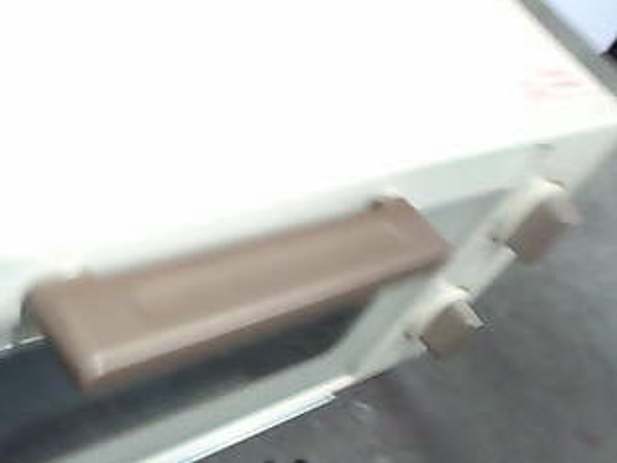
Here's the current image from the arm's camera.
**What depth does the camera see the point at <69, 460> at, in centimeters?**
31.8 cm

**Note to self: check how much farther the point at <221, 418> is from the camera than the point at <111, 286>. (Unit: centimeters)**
17.3 cm

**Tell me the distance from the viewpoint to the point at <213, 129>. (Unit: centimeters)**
25.2 cm

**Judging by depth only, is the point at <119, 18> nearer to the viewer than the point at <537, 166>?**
yes

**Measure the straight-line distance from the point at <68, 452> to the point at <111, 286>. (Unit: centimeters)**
12.1 cm

